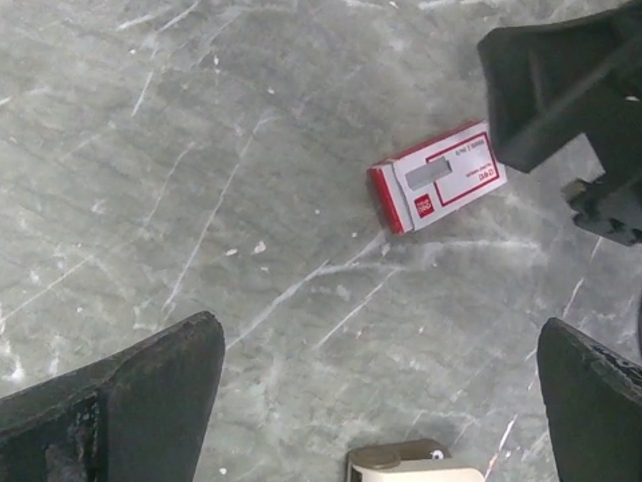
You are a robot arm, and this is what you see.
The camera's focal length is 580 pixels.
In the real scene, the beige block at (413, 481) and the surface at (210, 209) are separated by 16cm, point to point.
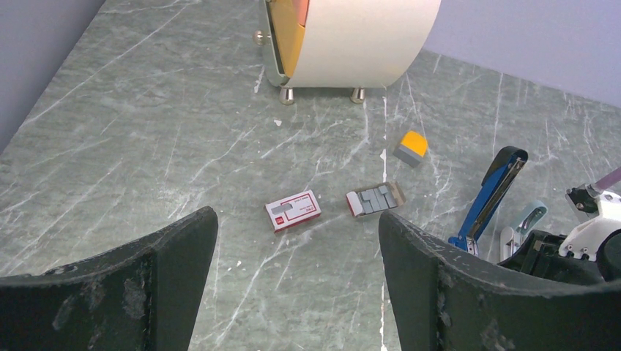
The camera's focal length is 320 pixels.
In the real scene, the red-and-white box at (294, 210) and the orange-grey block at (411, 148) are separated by 22cm, point to point.
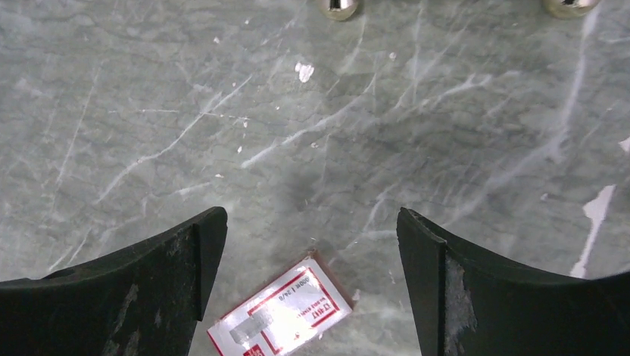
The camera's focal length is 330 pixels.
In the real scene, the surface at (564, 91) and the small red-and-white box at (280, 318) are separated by 20cm, point to point.
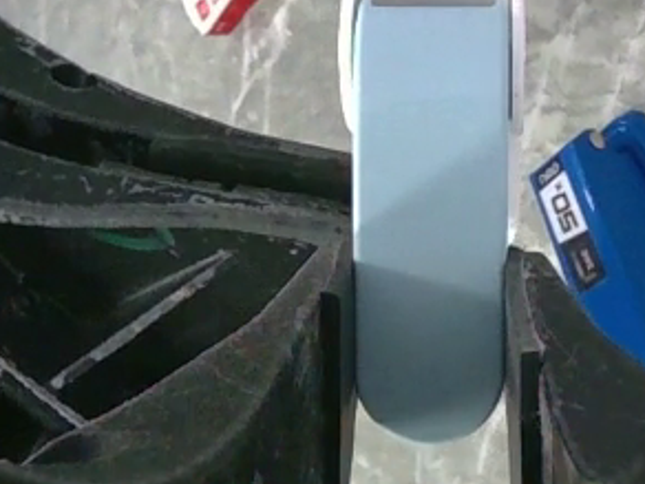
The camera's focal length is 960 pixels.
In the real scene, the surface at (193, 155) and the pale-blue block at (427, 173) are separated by 7cm, point to point.
